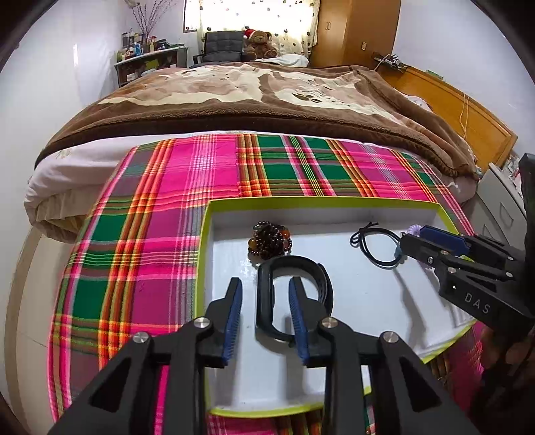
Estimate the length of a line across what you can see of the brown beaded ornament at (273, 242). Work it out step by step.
True size ≈ 3.3 cm
Endpoints: (252, 236), (291, 248)
Size in the image = √((291 − 252)² + (248 − 236)²) = 41 px
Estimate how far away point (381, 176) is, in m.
0.27
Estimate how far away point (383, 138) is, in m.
0.42
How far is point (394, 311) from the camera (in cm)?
14.1
